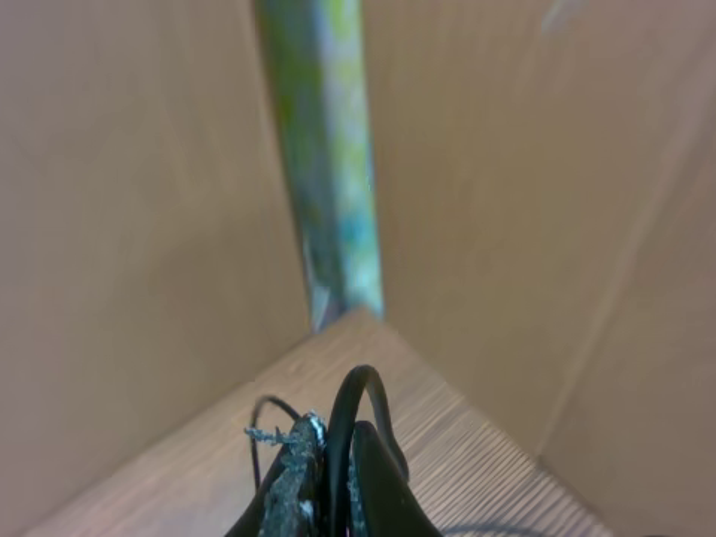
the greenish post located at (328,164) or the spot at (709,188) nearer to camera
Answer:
the spot at (709,188)
